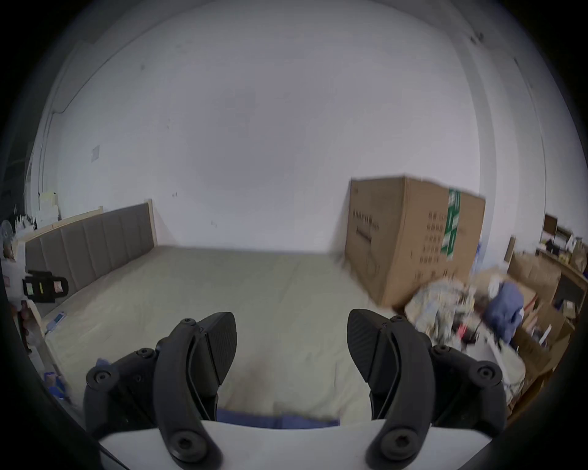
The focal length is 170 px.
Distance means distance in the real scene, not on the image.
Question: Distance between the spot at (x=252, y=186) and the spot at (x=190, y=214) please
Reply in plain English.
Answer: distance from the spot at (x=252, y=186) to the spot at (x=190, y=214) is roughly 51.4 cm

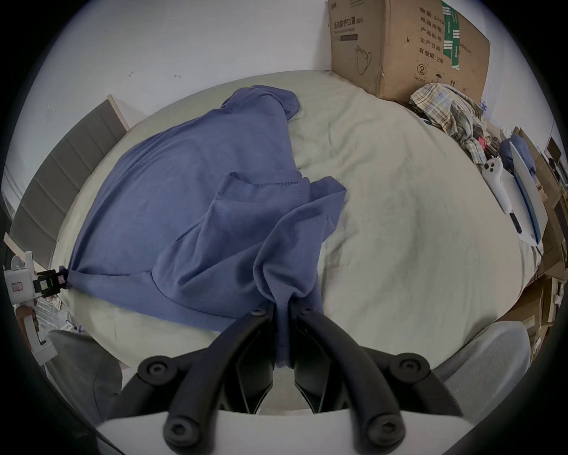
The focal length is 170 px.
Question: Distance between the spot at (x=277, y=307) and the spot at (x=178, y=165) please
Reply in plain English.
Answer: distance from the spot at (x=277, y=307) to the spot at (x=178, y=165) is roughly 27.0 cm

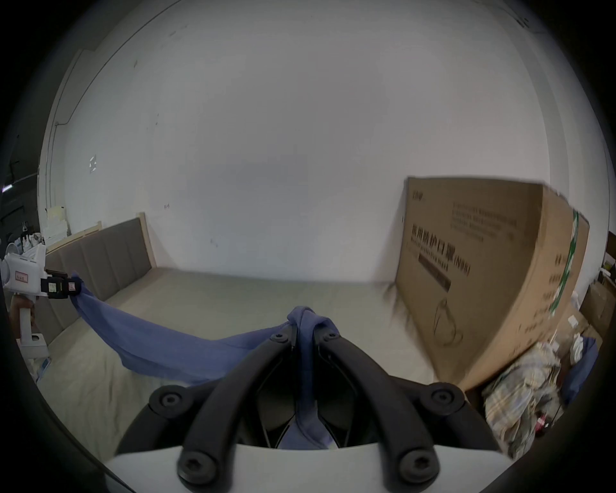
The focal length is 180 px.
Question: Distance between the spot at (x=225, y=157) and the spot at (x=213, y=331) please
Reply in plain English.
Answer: distance from the spot at (x=225, y=157) to the spot at (x=213, y=331) is roughly 71.5 cm

